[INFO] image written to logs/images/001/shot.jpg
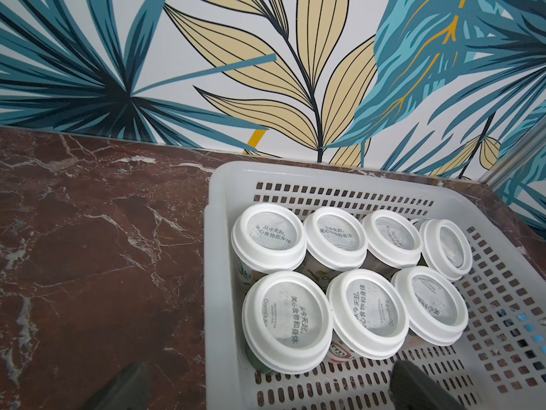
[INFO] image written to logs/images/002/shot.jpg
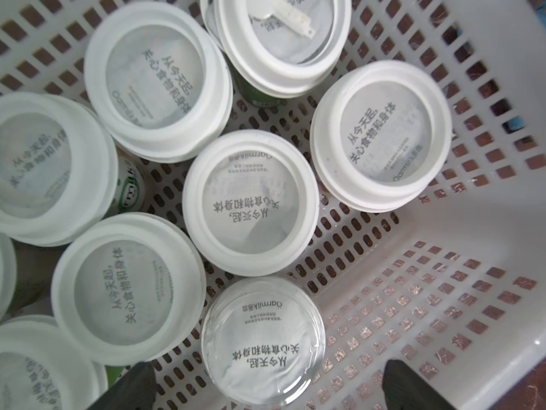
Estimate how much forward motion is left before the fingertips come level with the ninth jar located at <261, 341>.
4.3cm.
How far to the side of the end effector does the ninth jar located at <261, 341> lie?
Left 0.4cm.
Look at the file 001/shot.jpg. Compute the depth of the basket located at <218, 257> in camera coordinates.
18.2cm.
